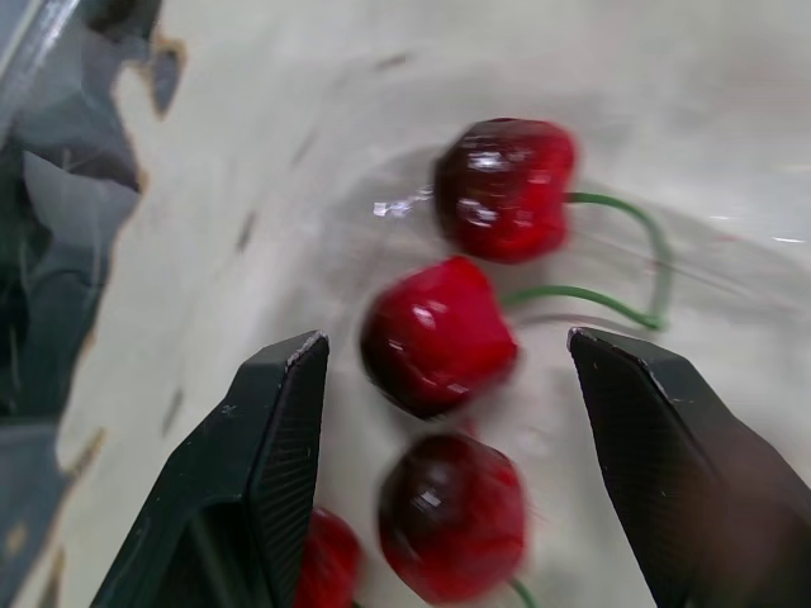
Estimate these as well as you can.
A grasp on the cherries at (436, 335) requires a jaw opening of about 2.9 cm.
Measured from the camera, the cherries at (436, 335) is 9.2 cm away.
